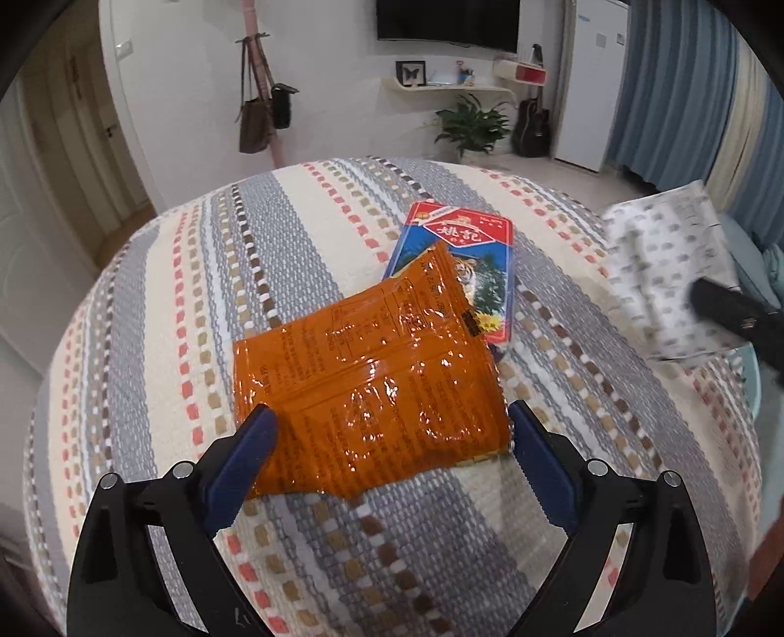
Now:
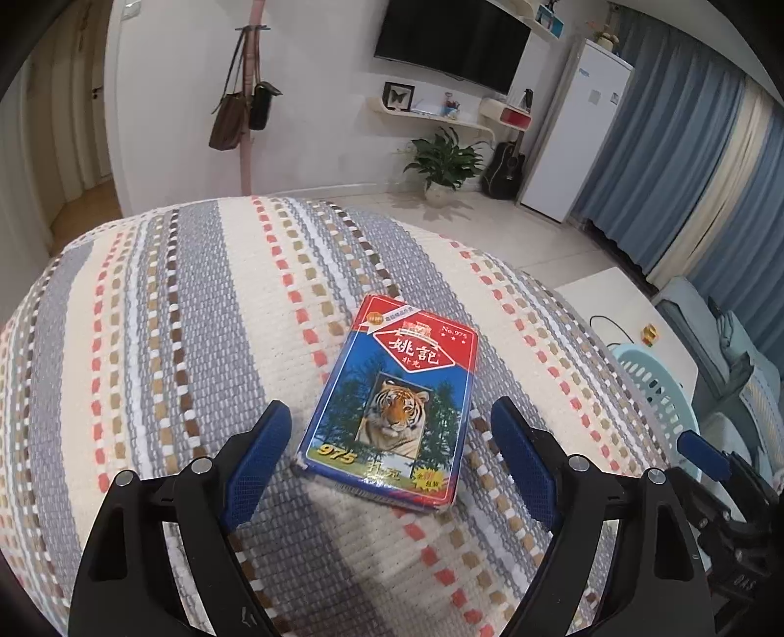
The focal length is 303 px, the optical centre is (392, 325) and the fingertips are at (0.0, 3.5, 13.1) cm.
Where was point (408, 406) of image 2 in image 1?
[459, 269]
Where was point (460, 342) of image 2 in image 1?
[497, 227]
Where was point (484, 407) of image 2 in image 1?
[530, 284]
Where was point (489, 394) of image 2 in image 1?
[533, 274]
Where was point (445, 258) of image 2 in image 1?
[477, 180]
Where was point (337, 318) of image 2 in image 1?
[393, 229]
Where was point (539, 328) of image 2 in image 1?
[570, 226]
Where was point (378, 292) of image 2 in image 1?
[422, 201]
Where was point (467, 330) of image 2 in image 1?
[502, 219]
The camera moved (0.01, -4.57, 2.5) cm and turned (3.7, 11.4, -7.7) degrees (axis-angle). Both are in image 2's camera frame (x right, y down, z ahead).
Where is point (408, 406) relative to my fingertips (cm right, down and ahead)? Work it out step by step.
In image 1: (459, 269)
Lens distortion: small
Corrected for the turn = (459, 269) rotated by (-3.7, -11.4, 7.7) degrees = (403, 295)
Disparity in y = 295 - 406 = -111 px
Pixels from centre = 295 - 325 = -30 px
Depth = (focal length * move down - pixels from centre * move ahead) / disparity = (303 * (-4.57) - (-30) * 2.5) / (-111) = (-1384.71 - (-75)) / (-111) = -1309.71 / (-111) = 11.8 cm
Right of the camera = (x - centre x) * depth / focal length = (408 - 392) * 11.8 / 303 = 0.6 cm
Down from the camera = (y - centre y) * depth / focal length = (406 - 325) * 11.8 / 303 = 3.2 cm
From the fingertips = (right, down, depth) - fingertips = (0.6, 3.2, 11.8) - (0.0, 3.5, 13.1) = (0.6, -0.3, -1.3) cm
Is that point where the fingertips would close? yes
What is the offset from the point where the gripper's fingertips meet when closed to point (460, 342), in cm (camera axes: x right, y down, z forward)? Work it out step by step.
In image 1: (497, 227)
Lens distortion: too large to triangulate
Depth: about 13.9 cm
Right of the camera = (x - centre x) * depth / focal length = (460 - 392) * 13.9 / 303 = 3.1 cm
Down from the camera = (y - centre y) * depth / focal length = (342 - 325) * 13.9 / 303 = 0.8 cm
From the fingertips = (right, down, depth) - fingertips = (3.1, 0.8, 13.9) - (0.0, 3.5, 13.1) = (3.1, -2.7, 0.8) cm
Is that point where the fingertips would close? no
